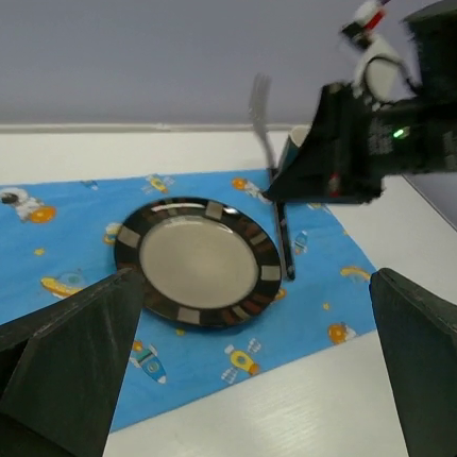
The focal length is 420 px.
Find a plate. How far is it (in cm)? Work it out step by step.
Location: (207, 260)
Opposite edges: (114, 247), (280, 275)
Size in the image = √((280 - 114)² + (275 - 247)²) = 168 px
Real size ≈ 22.0 cm
Distance = focal length × real size / size in the image = 420 × 22.0 / 168 = 55.0 cm
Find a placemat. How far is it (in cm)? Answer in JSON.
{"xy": [30, 244], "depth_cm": 49.9}
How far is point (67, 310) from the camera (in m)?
0.102
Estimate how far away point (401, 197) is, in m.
0.879
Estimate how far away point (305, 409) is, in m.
0.470
